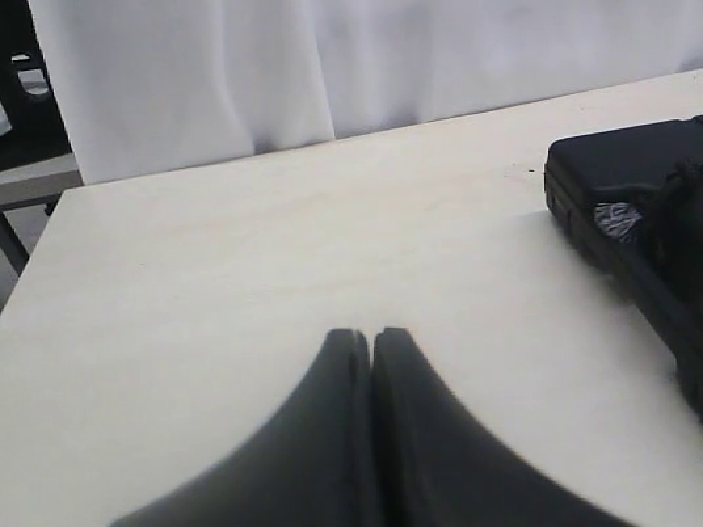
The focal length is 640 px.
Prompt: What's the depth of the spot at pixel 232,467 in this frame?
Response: It's 7.1 cm away.

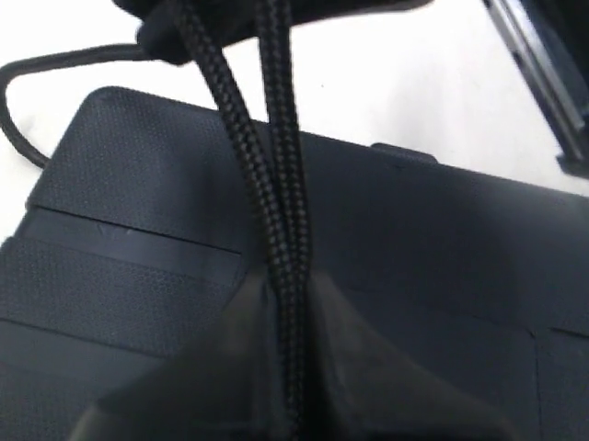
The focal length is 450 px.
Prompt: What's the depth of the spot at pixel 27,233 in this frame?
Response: It's 15.1 cm away.

